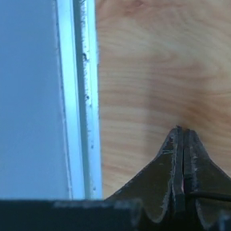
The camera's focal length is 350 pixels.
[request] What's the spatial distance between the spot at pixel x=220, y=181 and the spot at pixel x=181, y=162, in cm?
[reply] about 1.7 centimeters
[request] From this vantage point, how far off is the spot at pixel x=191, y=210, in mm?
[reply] about 68 millimeters
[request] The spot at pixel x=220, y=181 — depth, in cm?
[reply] about 8.7 centimeters
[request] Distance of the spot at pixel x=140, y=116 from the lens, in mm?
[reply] about 155 millimeters
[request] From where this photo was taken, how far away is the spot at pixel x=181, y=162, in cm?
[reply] about 10.2 centimeters
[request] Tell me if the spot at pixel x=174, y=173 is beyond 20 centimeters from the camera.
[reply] no
